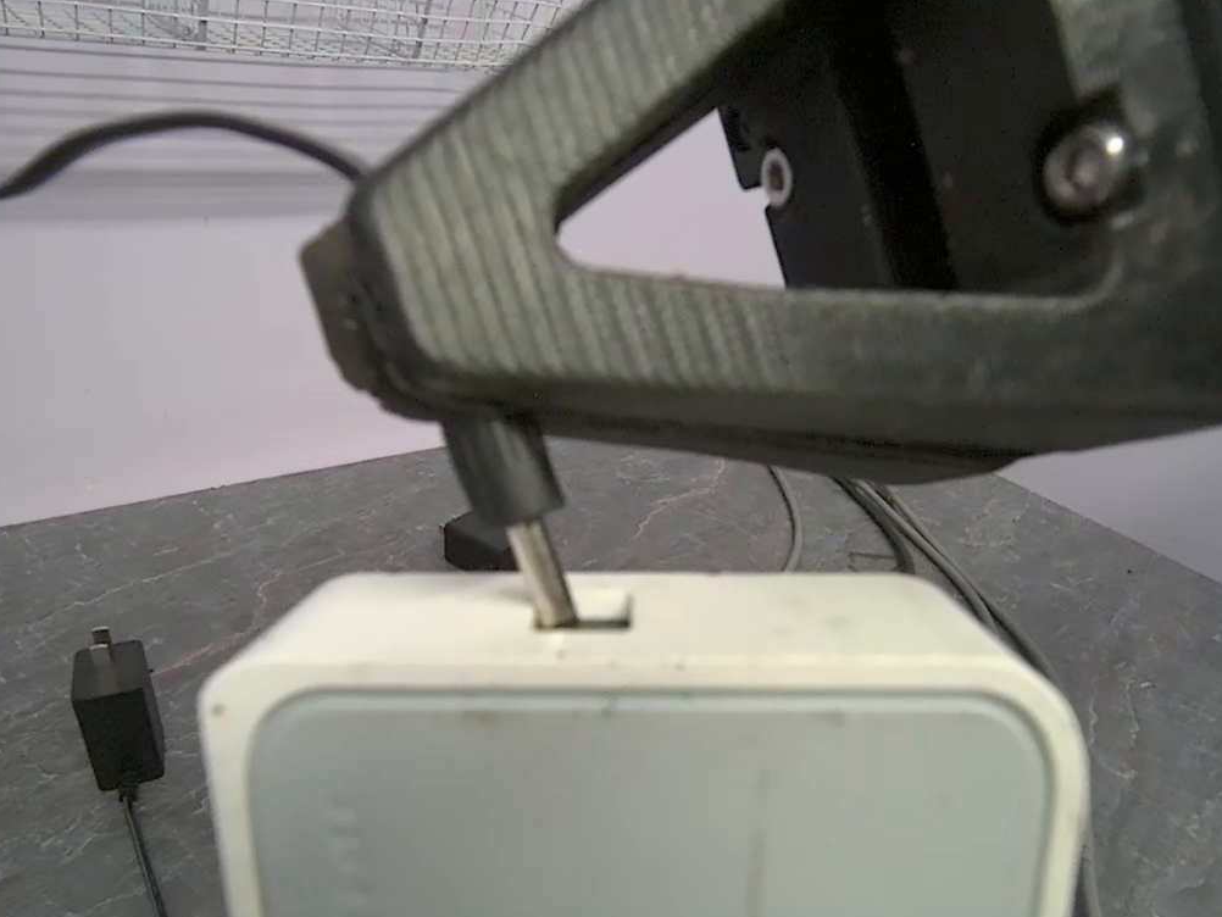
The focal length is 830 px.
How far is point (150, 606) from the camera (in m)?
0.468
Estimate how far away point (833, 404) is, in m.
0.073
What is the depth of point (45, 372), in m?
0.522
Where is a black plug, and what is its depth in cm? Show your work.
Location: (118, 718)
Opposite edges: (97, 628), (135, 789)
Size in pixels = sqrt((135 - 97)^2 + (789 - 628)^2) = 165 px
Physical size: about 6.8 cm
Depth = focal length * physical size / size in pixels = 830 * 6.8 / 165 = 34.2 cm
